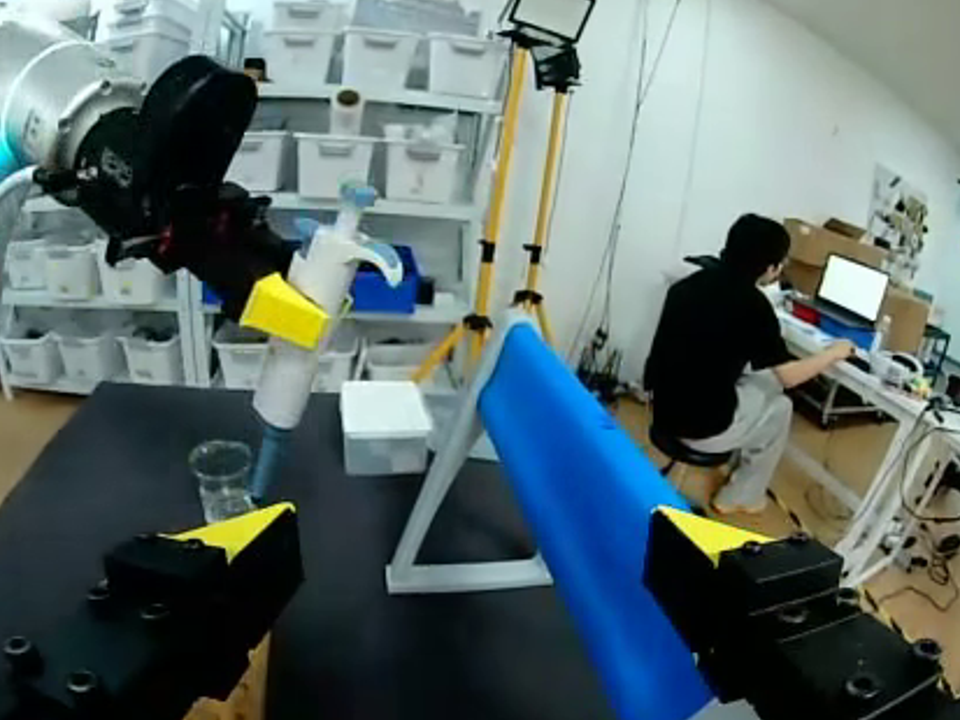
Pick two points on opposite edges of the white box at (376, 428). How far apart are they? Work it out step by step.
Actual size ≈ 10.4 cm
Opposite edges: (342, 428), (431, 428)
Size in pixels = 431 - 342 = 89 px
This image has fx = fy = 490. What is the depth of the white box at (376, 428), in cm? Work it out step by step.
Distance = focal length * actual size / size in pixels = 490 * 10.4 / 89 = 57.3 cm
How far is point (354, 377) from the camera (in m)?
1.980
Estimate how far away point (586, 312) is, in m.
2.671
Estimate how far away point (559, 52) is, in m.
1.691
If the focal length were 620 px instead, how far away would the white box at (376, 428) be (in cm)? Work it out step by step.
Distance = focal length * actual size / size in pixels = 620 * 10.4 / 89 = 72.4 cm
